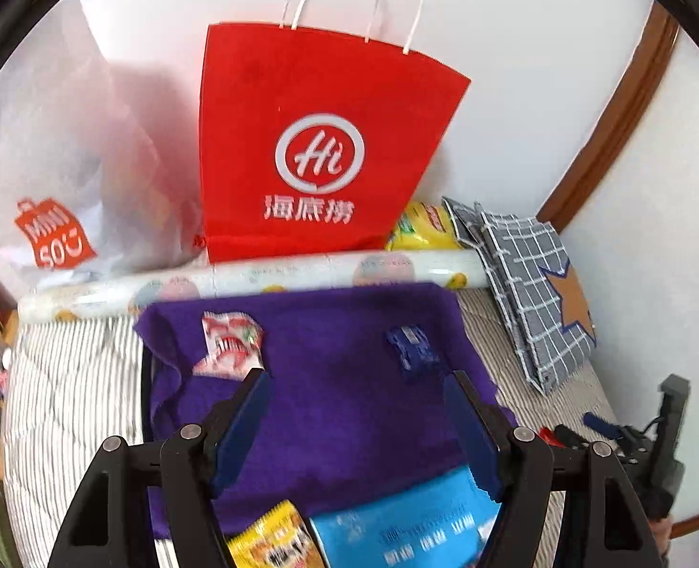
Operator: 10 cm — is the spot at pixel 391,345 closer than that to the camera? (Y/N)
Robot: N.
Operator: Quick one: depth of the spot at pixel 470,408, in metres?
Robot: It's roughly 0.082 m from the lens.
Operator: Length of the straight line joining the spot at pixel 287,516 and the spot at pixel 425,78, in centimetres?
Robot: Around 36.0 cm.
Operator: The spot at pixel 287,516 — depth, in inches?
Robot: That's 5.9 in.
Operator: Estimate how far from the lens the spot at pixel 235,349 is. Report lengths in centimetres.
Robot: The spot at pixel 235,349 sits about 24.8 cm away.
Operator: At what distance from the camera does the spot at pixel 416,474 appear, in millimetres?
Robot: Around 201 mm.
